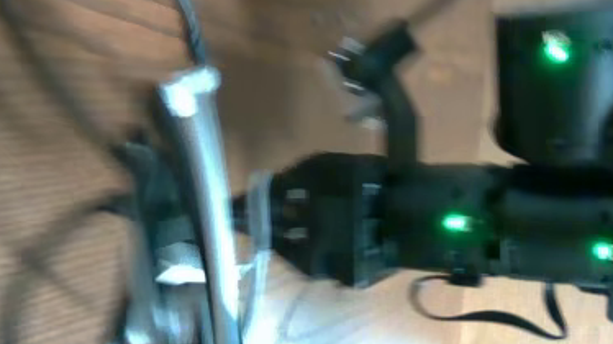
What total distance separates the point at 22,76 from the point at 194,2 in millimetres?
123

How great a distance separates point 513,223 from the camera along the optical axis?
0.795 ft

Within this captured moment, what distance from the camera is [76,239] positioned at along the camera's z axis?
254 mm

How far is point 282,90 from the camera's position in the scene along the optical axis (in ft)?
1.332

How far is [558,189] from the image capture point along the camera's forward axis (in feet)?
0.781

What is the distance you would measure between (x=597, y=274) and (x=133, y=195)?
22.0 cm

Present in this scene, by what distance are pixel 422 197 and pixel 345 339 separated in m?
0.333

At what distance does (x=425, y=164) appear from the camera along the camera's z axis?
0.276m

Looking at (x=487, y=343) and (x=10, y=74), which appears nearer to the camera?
(x=10, y=74)

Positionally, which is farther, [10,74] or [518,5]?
[518,5]

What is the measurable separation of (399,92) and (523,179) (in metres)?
0.076

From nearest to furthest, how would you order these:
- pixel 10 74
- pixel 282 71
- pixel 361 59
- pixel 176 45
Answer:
pixel 10 74 < pixel 361 59 < pixel 176 45 < pixel 282 71

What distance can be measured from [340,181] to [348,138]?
0.254 m

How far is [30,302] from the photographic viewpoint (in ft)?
0.768

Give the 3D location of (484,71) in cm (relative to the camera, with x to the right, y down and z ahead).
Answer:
(27.9, -15.9, 90.4)

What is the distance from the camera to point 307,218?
0.269 meters

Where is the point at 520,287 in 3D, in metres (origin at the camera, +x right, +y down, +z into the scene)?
(0.346, 0.191, 0.913)

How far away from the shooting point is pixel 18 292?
0.750 feet

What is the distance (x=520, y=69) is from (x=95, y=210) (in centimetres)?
20.4

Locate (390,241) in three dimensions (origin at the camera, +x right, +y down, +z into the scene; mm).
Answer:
(40, 35, 269)

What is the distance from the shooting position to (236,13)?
0.350 meters

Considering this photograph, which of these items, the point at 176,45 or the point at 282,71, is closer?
the point at 176,45

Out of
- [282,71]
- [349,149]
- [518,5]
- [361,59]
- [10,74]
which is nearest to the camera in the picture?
[10,74]
